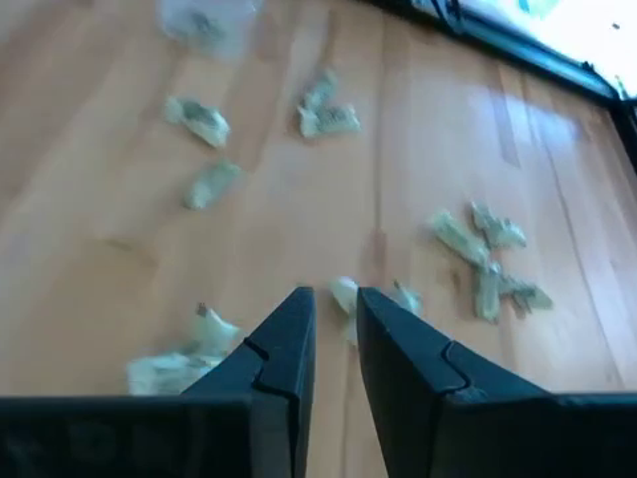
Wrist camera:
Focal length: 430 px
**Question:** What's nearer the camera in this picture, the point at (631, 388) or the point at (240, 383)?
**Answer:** the point at (240, 383)

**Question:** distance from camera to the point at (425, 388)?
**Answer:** 67 millimetres

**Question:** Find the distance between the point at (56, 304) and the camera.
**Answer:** 229 millimetres

